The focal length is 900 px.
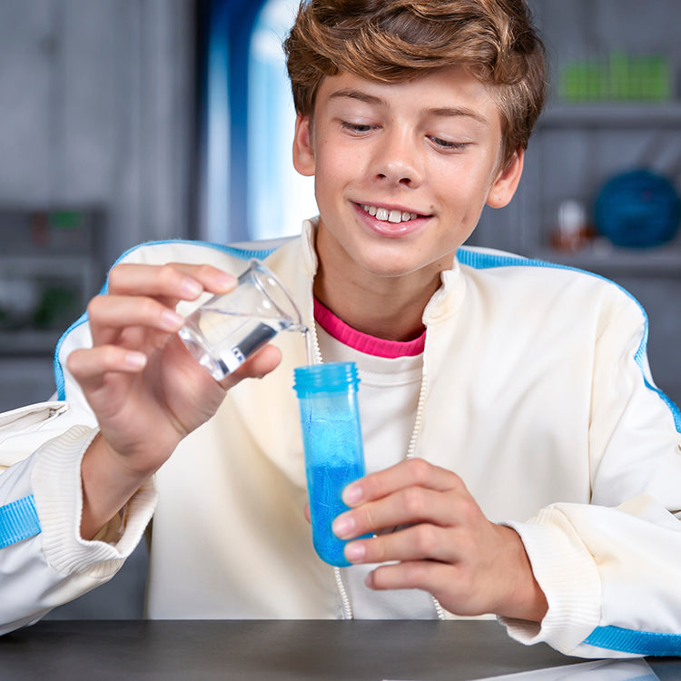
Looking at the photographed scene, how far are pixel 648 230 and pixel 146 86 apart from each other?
1.89 meters

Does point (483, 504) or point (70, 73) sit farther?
point (70, 73)

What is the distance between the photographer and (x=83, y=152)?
338cm

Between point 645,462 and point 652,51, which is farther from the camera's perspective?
point 652,51

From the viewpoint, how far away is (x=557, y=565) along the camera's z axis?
830 mm

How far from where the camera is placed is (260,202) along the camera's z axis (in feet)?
12.1

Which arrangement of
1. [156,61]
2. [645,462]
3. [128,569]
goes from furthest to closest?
[156,61], [128,569], [645,462]

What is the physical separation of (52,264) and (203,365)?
9.00 ft

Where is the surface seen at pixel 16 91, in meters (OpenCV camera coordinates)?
(-1.20, -0.93, 3.35)

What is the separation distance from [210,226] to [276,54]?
29.3 inches

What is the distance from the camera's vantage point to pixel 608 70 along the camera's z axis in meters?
3.27

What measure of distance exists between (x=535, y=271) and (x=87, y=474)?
2.51 feet

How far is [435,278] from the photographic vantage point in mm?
1274

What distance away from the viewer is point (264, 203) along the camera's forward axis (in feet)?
12.1

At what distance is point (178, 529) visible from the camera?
122cm

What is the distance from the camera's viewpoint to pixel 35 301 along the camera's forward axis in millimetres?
3379

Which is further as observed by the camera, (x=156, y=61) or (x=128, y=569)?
(x=156, y=61)

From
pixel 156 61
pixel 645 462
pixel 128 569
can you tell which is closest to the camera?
pixel 645 462

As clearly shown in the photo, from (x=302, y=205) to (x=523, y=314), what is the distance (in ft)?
8.18

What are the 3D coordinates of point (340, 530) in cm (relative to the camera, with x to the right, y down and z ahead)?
(0, 16, 76)

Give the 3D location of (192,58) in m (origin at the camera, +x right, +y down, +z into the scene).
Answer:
(-0.55, -1.05, 3.37)

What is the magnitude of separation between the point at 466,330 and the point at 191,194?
2.41 meters

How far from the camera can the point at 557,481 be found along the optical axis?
3.95 feet
